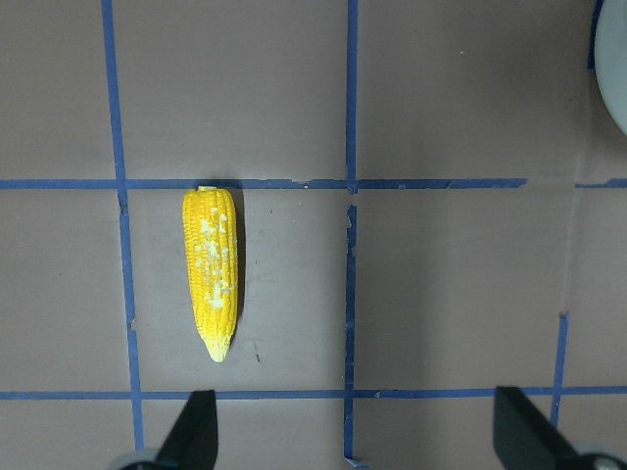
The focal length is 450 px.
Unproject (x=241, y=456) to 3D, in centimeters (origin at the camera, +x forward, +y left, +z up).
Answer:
(53.0, 8.7, -25.7)

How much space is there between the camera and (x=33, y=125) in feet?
1.499

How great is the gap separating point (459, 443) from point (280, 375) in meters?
0.226

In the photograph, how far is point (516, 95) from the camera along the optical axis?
0.461 m

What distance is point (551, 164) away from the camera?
0.474 meters

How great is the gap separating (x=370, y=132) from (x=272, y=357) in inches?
10.52

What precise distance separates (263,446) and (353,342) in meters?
0.164

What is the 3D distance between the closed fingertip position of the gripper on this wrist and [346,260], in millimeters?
331

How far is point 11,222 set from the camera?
474 millimetres

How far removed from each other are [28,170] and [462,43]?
45.8 cm

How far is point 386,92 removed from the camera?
1.502 feet

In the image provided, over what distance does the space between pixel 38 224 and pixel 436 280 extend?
42.7 cm

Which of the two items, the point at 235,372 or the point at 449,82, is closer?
the point at 449,82

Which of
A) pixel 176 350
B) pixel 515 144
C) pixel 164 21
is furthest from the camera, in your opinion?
pixel 176 350

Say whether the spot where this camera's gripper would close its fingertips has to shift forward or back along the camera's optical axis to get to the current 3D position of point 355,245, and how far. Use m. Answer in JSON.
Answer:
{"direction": "forward", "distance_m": 0.326}

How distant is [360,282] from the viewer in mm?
494

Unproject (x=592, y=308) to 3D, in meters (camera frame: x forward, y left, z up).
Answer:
(0.505, -0.307, -0.080)

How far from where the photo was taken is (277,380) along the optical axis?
0.513 m

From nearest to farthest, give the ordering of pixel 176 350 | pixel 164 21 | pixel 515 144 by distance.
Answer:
1. pixel 164 21
2. pixel 515 144
3. pixel 176 350

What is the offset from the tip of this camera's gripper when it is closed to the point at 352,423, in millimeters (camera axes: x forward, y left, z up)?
(365, -29, -158)

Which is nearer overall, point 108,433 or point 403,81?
point 403,81

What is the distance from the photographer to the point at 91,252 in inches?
18.99

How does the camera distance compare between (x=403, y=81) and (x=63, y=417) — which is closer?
(x=403, y=81)

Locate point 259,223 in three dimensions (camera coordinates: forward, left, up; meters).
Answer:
(0.480, 0.060, 0.014)

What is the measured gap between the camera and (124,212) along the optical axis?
0.475m

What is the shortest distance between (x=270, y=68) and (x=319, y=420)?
38.9 centimetres

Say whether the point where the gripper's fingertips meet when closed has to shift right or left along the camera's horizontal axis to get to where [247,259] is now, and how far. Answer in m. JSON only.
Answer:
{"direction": "left", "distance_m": 0.086}
